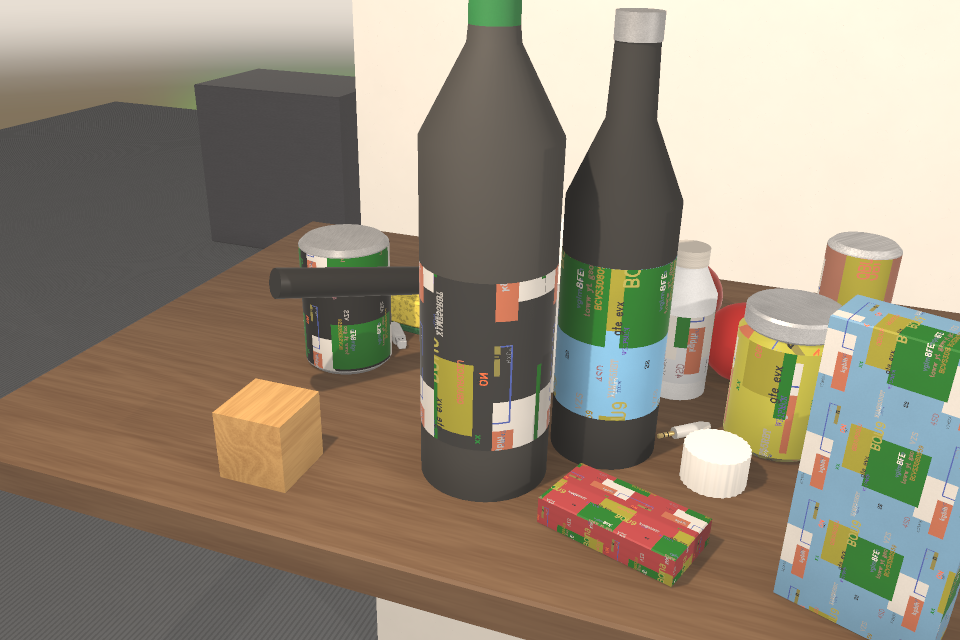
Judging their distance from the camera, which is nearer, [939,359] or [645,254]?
[939,359]

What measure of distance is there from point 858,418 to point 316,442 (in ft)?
1.153

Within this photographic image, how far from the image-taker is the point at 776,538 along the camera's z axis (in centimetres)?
54.3

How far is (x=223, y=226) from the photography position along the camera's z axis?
355.5 cm

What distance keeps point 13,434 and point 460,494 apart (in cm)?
33.6

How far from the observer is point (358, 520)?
1.809 ft

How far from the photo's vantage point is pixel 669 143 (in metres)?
1.052

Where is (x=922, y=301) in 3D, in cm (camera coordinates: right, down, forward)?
(52.1, -2.2, 102.2)

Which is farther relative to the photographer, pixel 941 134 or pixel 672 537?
pixel 941 134

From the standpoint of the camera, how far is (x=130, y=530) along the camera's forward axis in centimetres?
190.7

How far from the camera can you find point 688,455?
0.584 metres

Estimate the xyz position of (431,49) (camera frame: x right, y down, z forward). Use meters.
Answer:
(-0.062, -0.346, 1.110)

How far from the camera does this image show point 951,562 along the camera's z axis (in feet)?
1.387

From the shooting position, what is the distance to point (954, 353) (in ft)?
1.286

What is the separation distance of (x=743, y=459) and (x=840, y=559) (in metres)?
0.119

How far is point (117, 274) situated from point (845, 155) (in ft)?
9.449

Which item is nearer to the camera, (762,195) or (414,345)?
(414,345)
